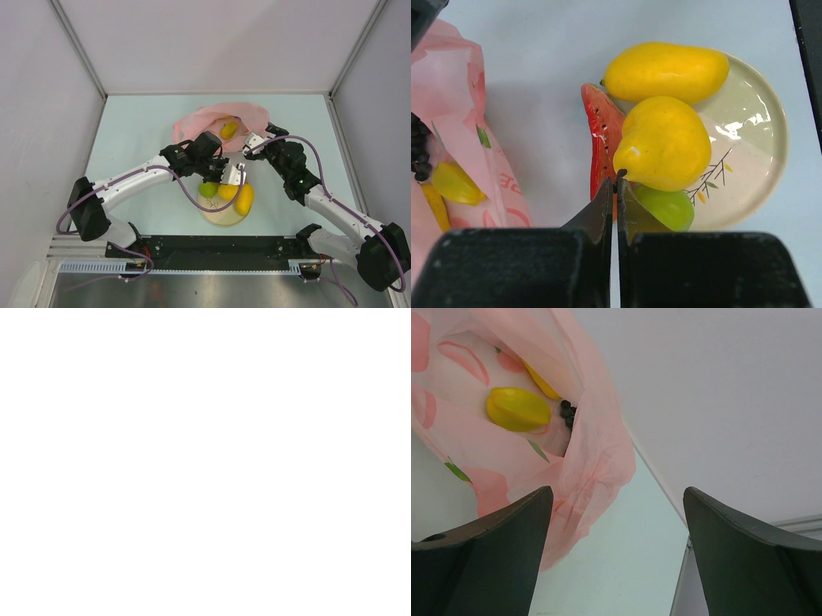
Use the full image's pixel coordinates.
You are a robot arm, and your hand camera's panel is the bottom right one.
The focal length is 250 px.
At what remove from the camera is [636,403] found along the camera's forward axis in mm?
578

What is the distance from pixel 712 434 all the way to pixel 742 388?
0.111m

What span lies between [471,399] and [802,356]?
20.54 inches

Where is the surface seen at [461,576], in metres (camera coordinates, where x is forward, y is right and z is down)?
(0.065, -0.042, 0.030)

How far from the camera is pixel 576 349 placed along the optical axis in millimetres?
238

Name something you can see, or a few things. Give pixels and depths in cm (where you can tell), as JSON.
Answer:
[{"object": "bag", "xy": [594, 455]}, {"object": "yellow fruit", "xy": [518, 409], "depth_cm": 33.7}]

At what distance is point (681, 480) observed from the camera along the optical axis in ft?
2.107

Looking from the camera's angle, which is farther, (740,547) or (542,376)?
(542,376)

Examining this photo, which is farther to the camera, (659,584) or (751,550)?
(659,584)

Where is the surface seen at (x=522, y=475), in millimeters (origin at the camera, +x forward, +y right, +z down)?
(255, -99, 12)

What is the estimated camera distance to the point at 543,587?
0.329 m

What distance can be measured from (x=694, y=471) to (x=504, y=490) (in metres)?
0.481

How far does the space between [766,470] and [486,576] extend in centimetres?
58.9

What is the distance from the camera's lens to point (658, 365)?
20.21 inches

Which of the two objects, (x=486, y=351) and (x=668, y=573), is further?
(x=668, y=573)

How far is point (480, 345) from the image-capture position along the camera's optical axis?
37.7 cm

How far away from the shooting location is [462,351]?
1.152 feet

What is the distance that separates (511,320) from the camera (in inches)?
11.39
